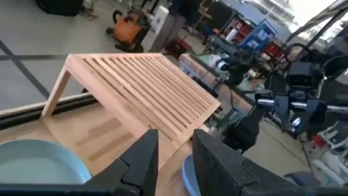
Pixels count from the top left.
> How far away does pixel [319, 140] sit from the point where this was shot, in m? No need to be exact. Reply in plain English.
From where the picture was taken, pixel [319, 140] is about 5.1 meters away.
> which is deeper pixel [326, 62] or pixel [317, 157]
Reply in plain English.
Seen from the camera, of pixel [326, 62] and pixel [317, 157] the further one is pixel [317, 157].
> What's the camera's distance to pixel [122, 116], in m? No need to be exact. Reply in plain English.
In camera coordinates, pixel [122, 116] has a depth of 0.4 meters.
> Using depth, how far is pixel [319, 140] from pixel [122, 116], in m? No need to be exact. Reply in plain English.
Measured point to point, pixel [319, 140] and pixel [122, 116] are 5.7 meters apart.
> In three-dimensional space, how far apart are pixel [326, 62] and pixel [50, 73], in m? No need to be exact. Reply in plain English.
Going straight from pixel [326, 62] to pixel [50, 73] covers 2.2 meters.
